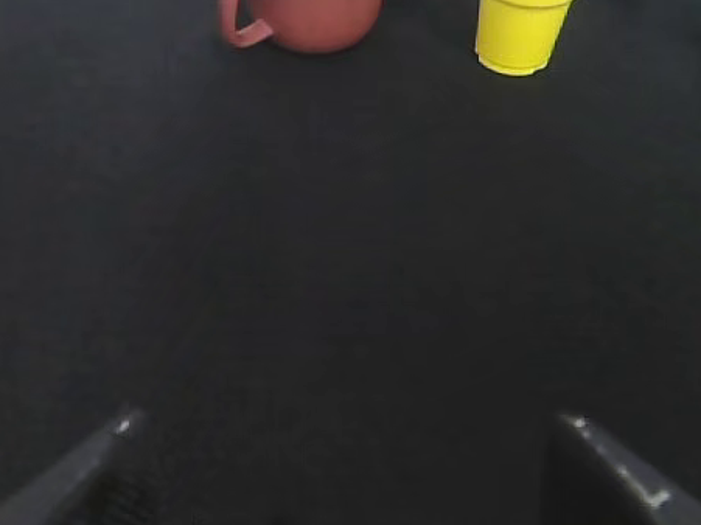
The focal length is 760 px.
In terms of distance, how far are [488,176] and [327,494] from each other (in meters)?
0.208

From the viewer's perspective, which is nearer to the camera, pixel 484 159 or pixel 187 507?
pixel 187 507

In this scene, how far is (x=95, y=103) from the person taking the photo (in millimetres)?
457

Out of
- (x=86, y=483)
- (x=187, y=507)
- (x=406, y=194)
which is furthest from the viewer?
(x=406, y=194)

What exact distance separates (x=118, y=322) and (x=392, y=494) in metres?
0.147

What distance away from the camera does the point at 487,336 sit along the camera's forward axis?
1.164 feet

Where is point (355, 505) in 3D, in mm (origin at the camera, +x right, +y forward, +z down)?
(2, 298, 95)

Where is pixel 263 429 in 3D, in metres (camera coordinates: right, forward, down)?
(-0.036, 0.318, 0.070)

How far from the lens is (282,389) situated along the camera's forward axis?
0.331 meters

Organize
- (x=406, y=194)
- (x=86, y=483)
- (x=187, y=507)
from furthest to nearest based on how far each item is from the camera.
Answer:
(x=406, y=194)
(x=187, y=507)
(x=86, y=483)

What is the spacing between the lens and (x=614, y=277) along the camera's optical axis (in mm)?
383

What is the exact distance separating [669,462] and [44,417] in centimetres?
25.8

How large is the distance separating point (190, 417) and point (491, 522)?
12.9 cm

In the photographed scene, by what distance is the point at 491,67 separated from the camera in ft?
1.638

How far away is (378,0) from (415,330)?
250mm

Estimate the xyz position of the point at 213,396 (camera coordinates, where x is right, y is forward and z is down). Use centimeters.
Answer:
(-5.9, 32.7, 5.8)

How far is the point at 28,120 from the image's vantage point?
0.443 meters

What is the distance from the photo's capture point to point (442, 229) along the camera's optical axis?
0.400 meters

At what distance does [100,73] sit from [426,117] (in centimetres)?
20.5

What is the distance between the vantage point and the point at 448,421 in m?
0.324

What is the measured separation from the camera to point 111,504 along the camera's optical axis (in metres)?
0.091
